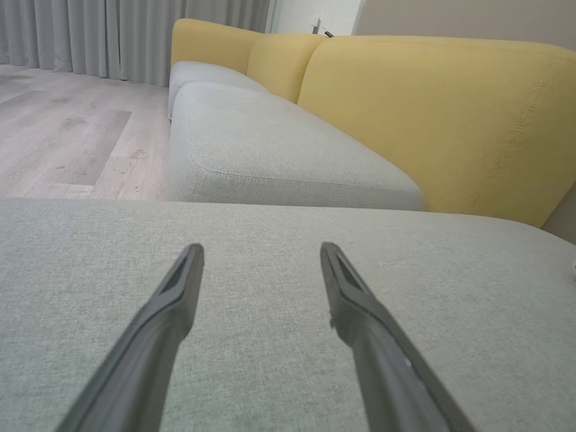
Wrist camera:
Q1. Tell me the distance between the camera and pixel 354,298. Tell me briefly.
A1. 7.8 centimeters or so.

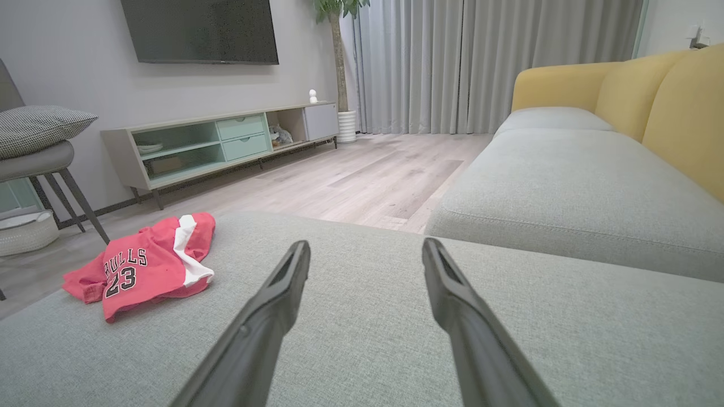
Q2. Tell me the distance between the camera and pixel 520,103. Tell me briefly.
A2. 246.5 centimeters or so.

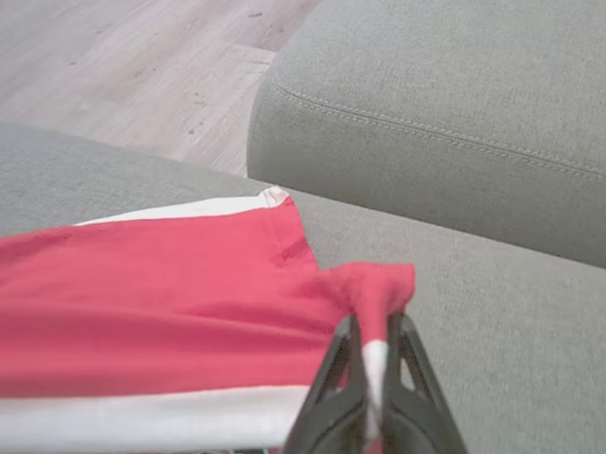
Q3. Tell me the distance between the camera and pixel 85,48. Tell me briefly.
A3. 128.4 centimeters or so.

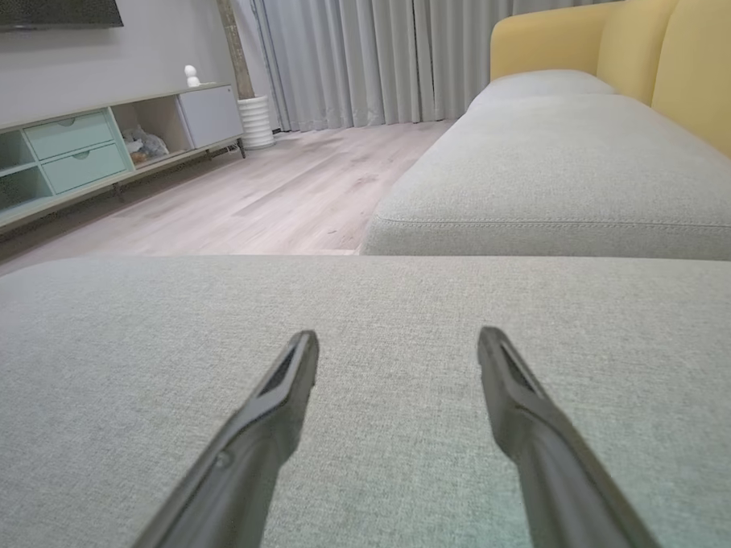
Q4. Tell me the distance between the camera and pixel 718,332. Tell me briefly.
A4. 19.7 centimeters or so.

